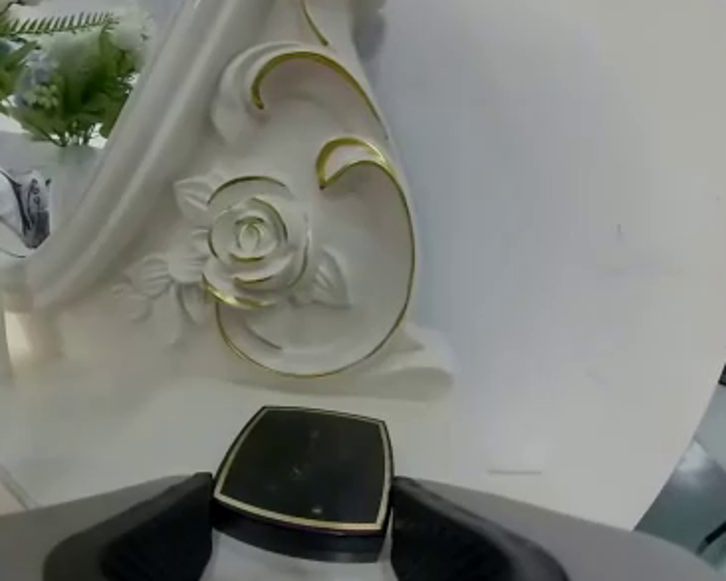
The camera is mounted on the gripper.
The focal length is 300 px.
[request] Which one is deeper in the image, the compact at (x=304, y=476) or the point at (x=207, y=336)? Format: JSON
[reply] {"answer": "point at (x=207, y=336)"}
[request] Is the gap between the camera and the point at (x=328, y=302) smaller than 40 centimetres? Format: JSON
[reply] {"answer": true}
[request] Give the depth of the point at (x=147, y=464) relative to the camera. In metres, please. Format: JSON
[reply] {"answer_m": 0.107}
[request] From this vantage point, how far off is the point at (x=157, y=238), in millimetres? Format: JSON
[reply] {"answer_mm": 158}
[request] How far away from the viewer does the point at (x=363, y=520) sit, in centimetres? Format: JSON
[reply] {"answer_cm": 7.9}
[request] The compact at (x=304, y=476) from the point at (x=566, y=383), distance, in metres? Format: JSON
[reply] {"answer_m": 0.185}
